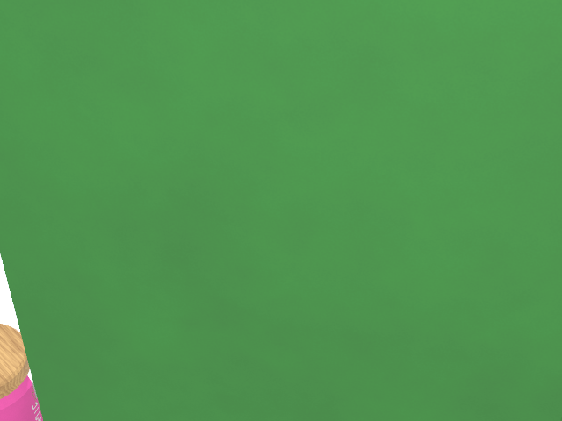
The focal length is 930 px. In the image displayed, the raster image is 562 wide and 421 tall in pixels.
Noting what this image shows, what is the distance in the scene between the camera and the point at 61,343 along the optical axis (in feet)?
1.485

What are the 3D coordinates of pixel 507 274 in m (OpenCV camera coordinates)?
(0.089, 0.025, 0.363)

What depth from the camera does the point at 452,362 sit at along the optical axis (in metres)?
0.401

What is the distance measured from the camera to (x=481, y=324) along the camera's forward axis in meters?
0.382

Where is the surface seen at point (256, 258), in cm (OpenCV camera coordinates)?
(-1.0, 2.0, 38.7)

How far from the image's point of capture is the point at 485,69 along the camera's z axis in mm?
308

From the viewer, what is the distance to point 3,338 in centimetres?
63.8

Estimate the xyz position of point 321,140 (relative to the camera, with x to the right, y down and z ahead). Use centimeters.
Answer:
(1.5, -2.6, 34.1)

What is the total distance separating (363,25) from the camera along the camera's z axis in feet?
1.010

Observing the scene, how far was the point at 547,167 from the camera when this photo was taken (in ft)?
1.072

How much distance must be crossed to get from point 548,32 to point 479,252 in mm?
98

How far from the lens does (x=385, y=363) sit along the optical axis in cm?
41.1

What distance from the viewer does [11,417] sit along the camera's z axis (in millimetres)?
626
